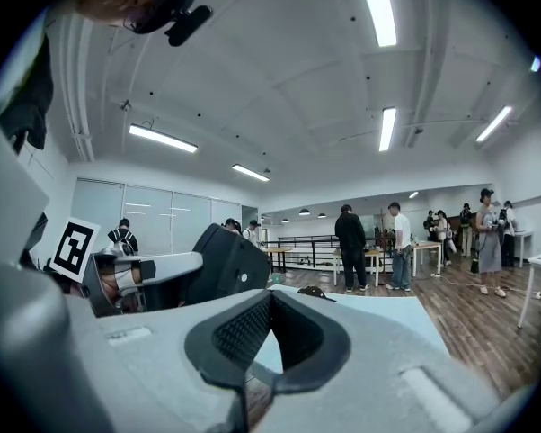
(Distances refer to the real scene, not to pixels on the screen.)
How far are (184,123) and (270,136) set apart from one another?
6.499ft

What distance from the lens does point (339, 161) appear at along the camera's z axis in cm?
368.5

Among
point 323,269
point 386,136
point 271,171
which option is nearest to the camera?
point 386,136

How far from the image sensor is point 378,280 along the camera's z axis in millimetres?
2368

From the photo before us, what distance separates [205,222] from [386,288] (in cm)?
441.0

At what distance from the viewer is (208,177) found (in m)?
3.62

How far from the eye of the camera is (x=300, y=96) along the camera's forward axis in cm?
201.2

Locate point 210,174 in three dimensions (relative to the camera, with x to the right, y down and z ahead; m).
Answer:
(-1.732, -1.233, 3.688)

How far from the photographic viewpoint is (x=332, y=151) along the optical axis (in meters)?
3.59

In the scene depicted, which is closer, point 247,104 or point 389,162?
point 247,104

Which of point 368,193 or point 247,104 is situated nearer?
point 247,104

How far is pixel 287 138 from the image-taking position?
3225 mm

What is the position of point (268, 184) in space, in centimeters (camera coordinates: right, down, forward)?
(-8.8, -124.3, 512.9)

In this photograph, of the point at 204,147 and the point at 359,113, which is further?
the point at 204,147

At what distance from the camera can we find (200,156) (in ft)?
11.20

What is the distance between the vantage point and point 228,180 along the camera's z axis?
13.703 feet

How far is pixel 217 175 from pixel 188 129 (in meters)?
1.60

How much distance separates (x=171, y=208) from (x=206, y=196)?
3.242 ft

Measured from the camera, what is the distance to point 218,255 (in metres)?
0.17

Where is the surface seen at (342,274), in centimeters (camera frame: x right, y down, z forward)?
(195.7, 155.0, 321.8)

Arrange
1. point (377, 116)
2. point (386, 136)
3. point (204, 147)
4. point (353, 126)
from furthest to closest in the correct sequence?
point (204, 147) > point (353, 126) > point (377, 116) > point (386, 136)

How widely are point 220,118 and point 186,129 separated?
2.588 feet

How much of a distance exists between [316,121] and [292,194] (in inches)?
93.67
